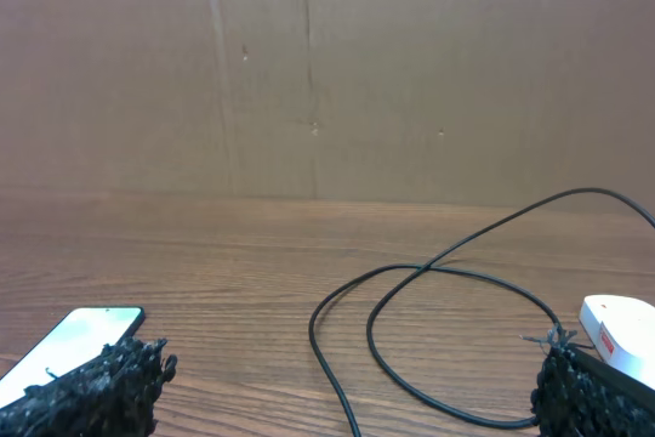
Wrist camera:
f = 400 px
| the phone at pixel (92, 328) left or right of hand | left |
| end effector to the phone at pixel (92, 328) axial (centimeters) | 21.7 |
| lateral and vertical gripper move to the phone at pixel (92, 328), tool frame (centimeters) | left: 24.8 / down: 17.7 |
